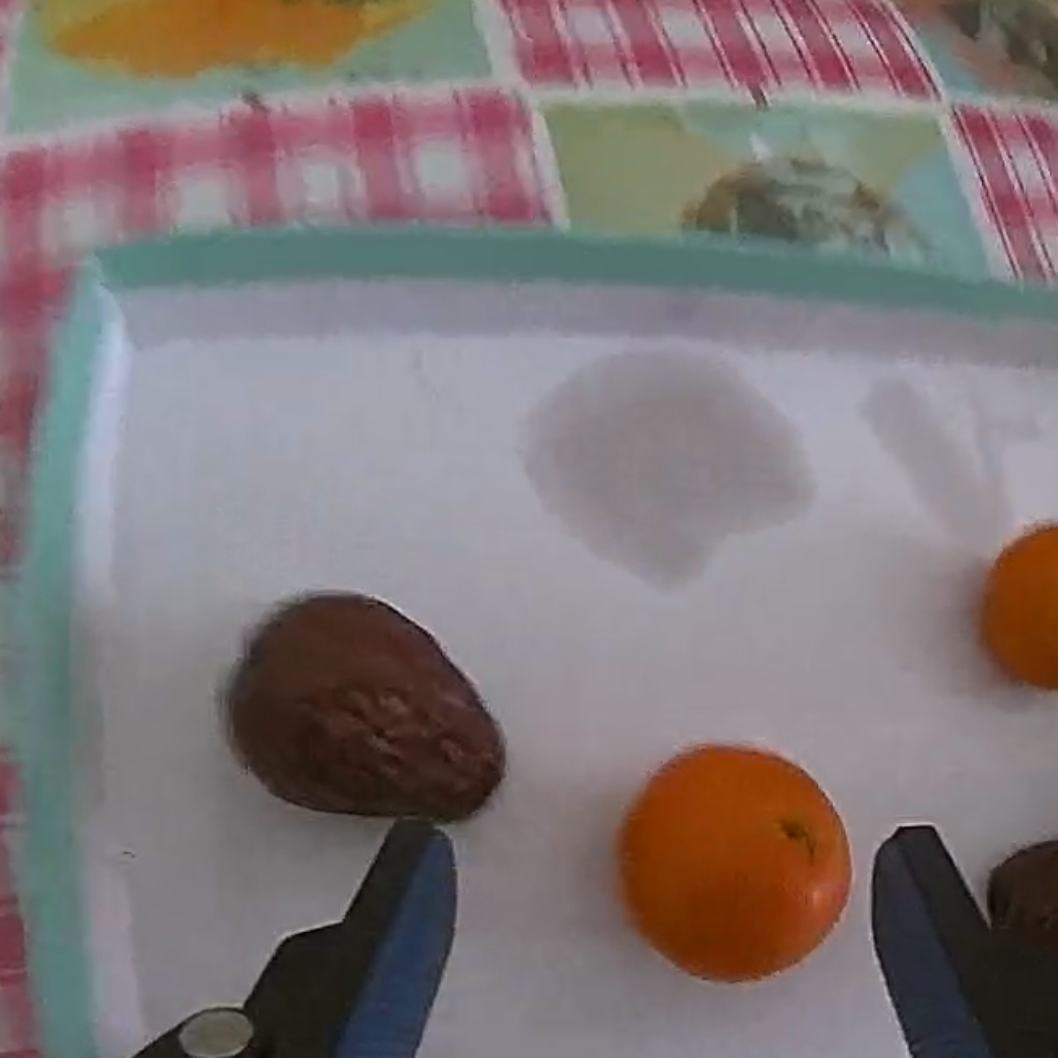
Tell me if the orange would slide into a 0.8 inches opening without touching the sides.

no

